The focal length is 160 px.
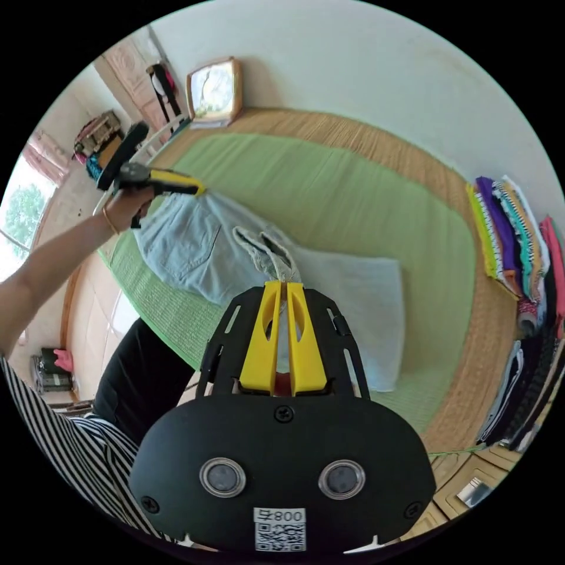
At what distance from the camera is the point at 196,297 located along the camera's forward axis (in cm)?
34.3

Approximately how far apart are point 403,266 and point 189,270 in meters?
0.492

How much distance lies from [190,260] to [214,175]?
0.309 m

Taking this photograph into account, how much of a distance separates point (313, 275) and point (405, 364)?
0.278 metres

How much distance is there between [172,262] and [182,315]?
13.4 centimetres

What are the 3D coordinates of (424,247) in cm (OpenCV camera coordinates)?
(35.2, -9.9, 32.1)

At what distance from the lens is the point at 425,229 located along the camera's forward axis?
330mm

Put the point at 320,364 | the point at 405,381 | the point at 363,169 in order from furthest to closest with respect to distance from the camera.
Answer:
the point at 363,169
the point at 405,381
the point at 320,364

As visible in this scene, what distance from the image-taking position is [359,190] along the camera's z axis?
1.211 ft

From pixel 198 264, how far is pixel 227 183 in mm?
266

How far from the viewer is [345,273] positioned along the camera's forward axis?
0.309m

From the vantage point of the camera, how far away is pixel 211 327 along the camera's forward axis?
0.322 m

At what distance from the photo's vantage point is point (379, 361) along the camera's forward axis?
25.6cm

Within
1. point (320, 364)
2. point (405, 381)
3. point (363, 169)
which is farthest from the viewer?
point (363, 169)

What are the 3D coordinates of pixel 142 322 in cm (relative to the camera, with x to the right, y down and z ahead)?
(-40.9, 10.4, 35.8)

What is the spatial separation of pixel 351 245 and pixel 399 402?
1.208ft

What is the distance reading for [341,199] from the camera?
36.6 cm

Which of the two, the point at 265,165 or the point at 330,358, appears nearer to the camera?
the point at 330,358

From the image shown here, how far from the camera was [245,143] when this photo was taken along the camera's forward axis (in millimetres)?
456

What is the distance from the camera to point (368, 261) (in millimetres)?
310

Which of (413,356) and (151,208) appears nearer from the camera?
(413,356)

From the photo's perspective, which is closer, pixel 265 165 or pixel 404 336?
pixel 404 336

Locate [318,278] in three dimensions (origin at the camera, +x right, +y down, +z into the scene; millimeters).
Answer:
(63, -16, 310)
